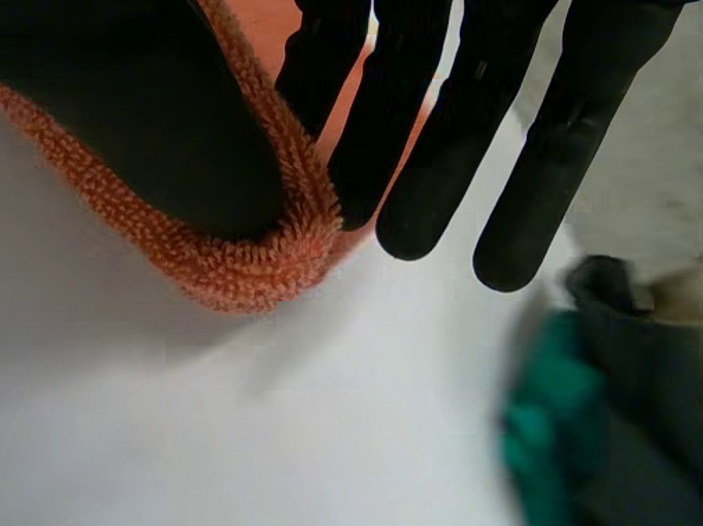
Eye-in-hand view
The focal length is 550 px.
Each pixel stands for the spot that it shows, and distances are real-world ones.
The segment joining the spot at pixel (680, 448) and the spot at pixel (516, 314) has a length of 12.6 centimeters.
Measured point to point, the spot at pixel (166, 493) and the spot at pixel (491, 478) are 17.2 centimeters apart.
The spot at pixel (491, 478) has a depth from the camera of 25.8 centimeters.
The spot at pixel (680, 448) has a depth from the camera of 25.1 centimeters.
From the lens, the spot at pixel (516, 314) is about 35.7 centimeters away.
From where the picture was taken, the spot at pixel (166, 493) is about 13.6 centimeters away.
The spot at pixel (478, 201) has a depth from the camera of 38.1 centimeters.
